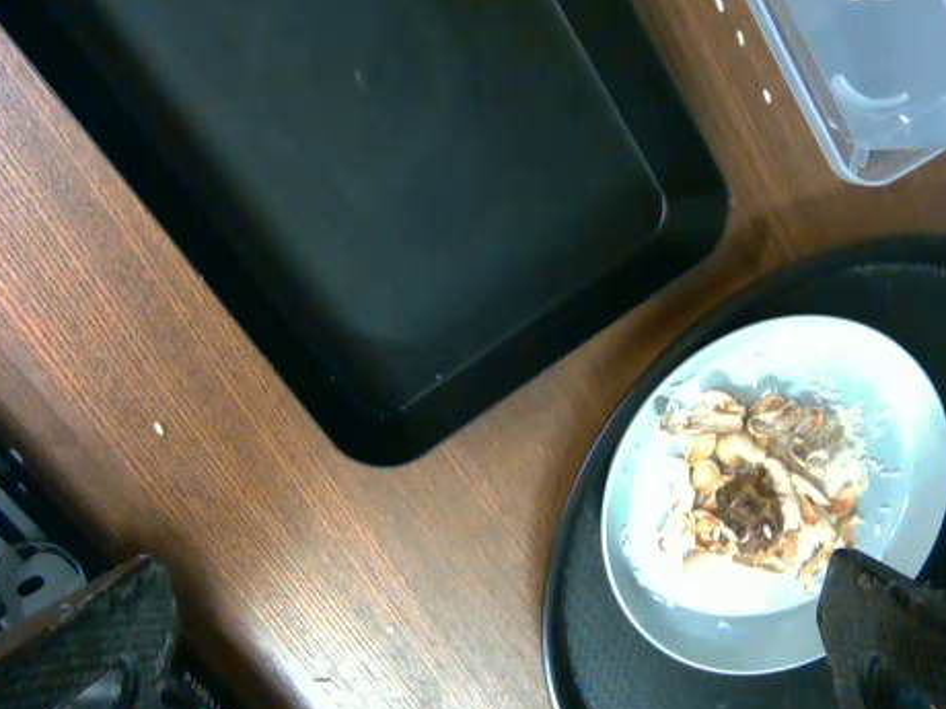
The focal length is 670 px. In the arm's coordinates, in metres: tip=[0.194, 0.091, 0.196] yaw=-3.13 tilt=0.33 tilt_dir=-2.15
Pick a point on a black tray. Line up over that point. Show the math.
Black tray: at (408, 153)
Where the gripper would land: (415, 342)
Offset right in the picture ≈ -0.002 m
Offset up in the picture ≈ 0.082 m
Picture right, in the arm's axes = (cos(yaw), sin(yaw)) = (cos(-3.13), sin(-3.13)) = (-1.000, -0.012)
Picture up, in the arm's axes = (-sin(yaw), cos(yaw)) = (0.012, -1.000)
Move = offset right × picture right + offset up × picture up = -0.002 × (-1.000, -0.012) + 0.082 × (0.012, -1.000) = (0.003, -0.082) m
Target = tip + move = (0.194, 0.091) + (0.003, -0.082) = (0.197, 0.009) m
Length of the move = √(0.003² + (-0.082)²) = 0.082 m
Lined up before moving (within 0.02 m)? 0.082 ≥ 0.02, so no
